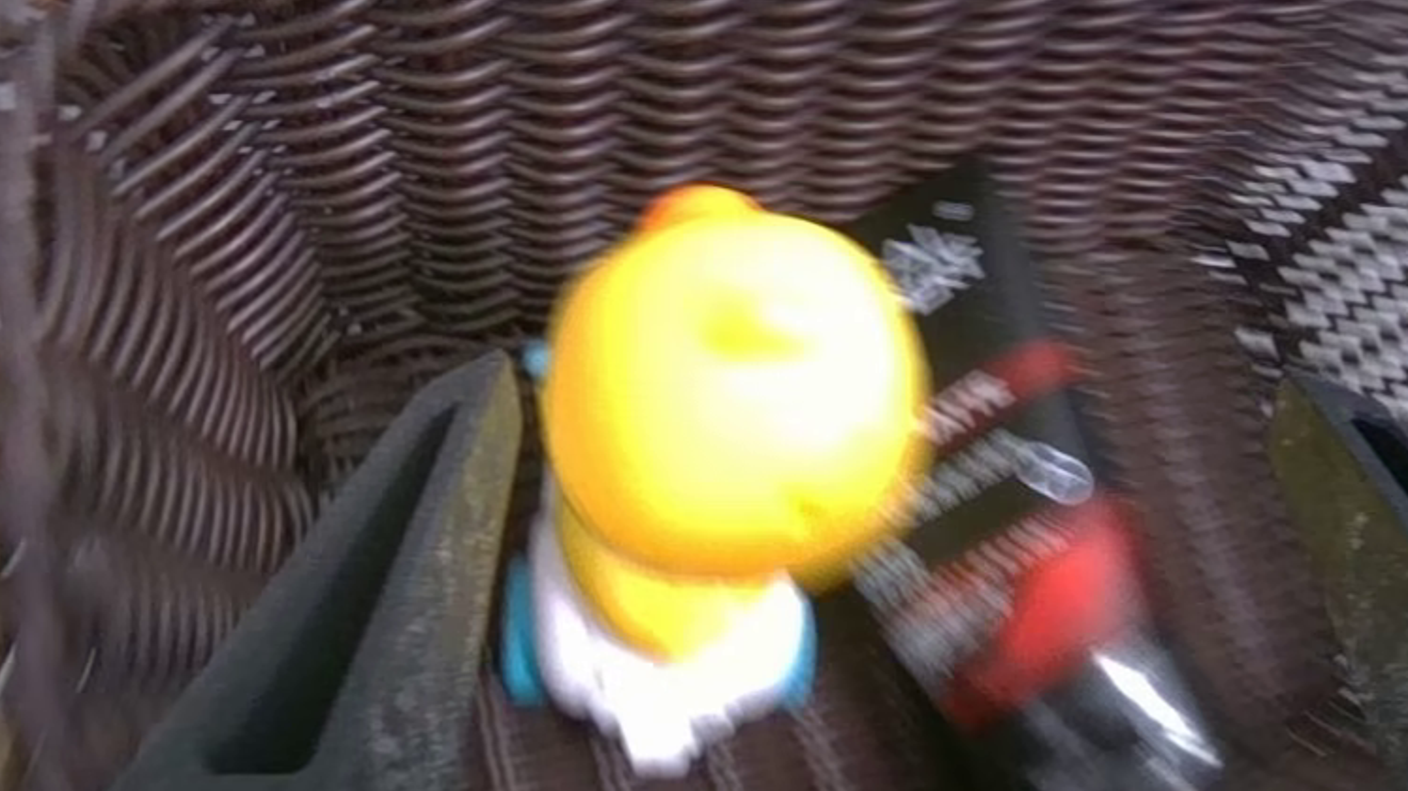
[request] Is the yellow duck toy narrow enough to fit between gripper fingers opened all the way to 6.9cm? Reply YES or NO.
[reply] YES
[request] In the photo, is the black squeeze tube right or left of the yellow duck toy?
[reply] right
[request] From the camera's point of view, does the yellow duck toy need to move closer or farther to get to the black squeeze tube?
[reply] farther
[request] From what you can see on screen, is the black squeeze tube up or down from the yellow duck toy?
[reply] down
